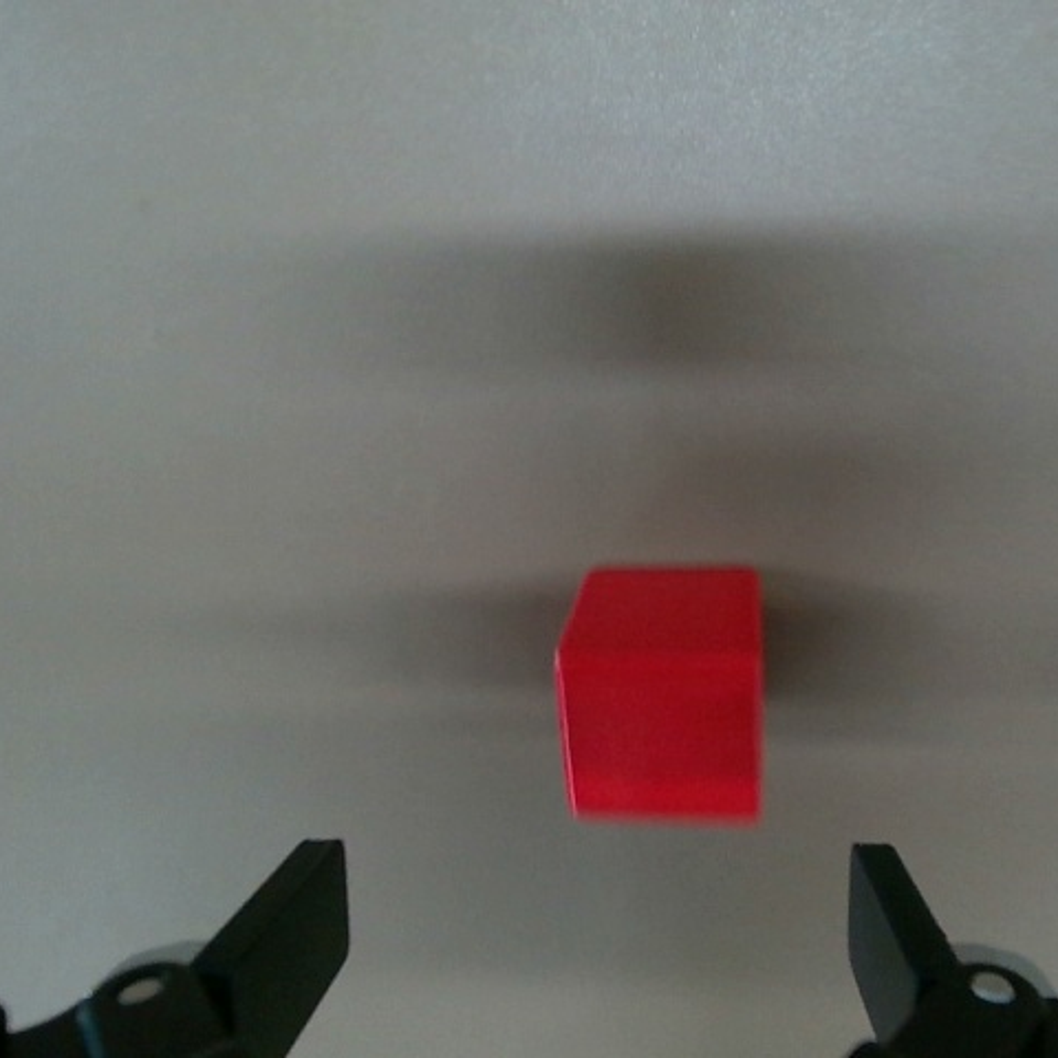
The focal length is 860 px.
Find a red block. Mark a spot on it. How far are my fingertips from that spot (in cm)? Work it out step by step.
Where the fingertips would meet: at (601, 861), depth ~ 16.4 cm
Red block: at (660, 666), depth ~ 18.9 cm
Forward = object depth - fingertip depth = 18.9 - 16.4 = 2.5 cm
Right of the fingertips ~ 1.1 cm
Down from the fingertips ~ -3.4 cm
Total distance = sqrt(forward**2 + right**2 + down**2) = sqrt(2.5**2 + 1.1**2 + (-3.4)**2) = 4.4 cm
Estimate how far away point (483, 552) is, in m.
0.240
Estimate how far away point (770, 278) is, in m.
0.203
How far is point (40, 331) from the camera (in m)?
0.223
